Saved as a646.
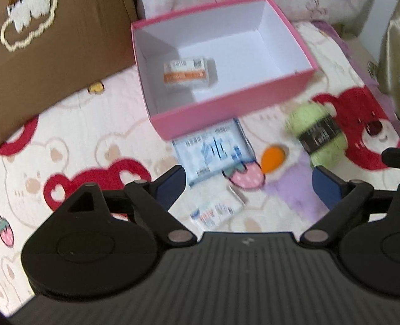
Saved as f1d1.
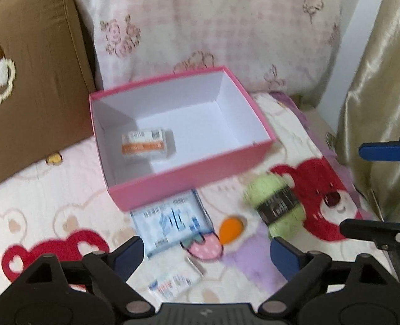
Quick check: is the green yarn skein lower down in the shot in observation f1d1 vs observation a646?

yes

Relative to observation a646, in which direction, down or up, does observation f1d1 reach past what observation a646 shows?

up

